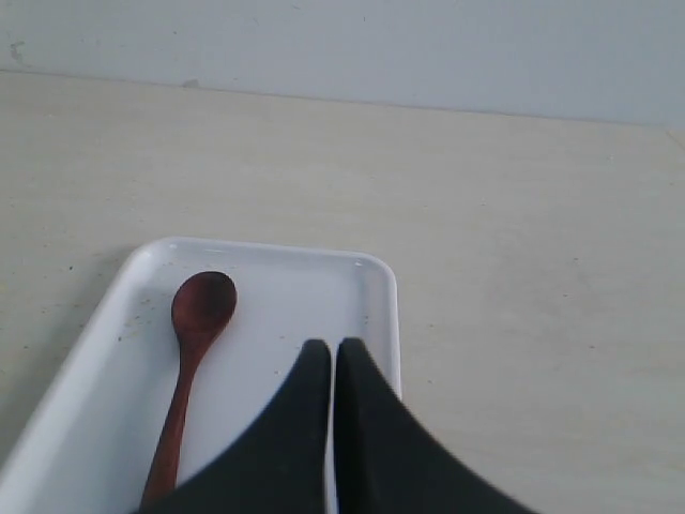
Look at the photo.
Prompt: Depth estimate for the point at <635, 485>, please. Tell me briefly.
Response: Depth: 0.288 m.

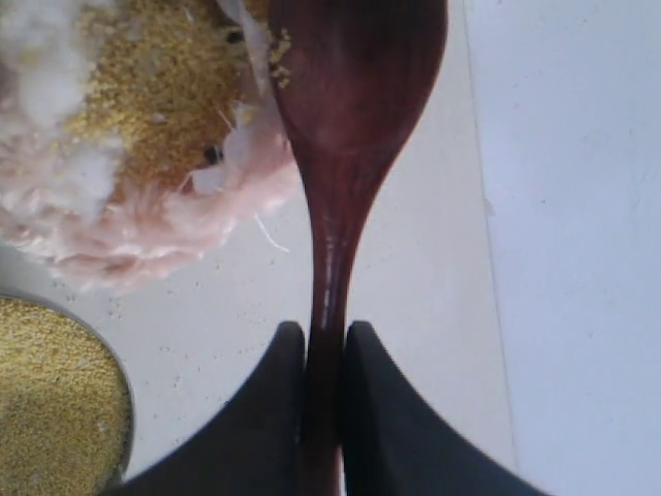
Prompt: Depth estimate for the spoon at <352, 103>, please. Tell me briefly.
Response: Depth: 0.104 m.

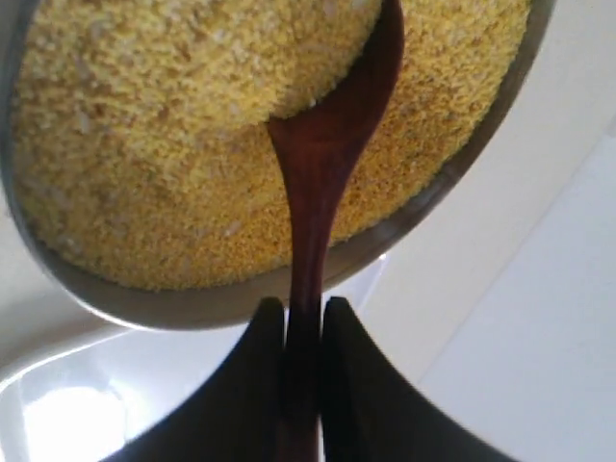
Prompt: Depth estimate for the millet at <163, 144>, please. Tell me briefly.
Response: Depth: 0.112 m.

